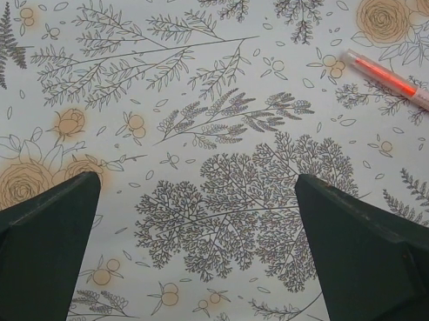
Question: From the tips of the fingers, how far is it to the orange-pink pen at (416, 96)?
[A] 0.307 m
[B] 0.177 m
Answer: B

